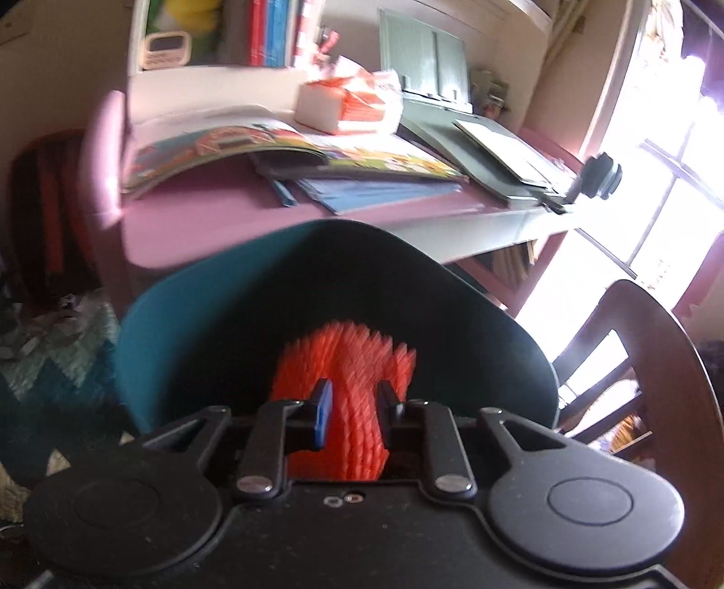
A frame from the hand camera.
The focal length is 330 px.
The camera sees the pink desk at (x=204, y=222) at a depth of 23 cm.
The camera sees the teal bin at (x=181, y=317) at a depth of 19 cm.
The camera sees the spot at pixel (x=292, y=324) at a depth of 30 cm.
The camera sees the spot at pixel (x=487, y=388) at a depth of 25 cm.
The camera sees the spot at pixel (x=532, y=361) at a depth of 21 cm.
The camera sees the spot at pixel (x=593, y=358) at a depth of 38 cm.
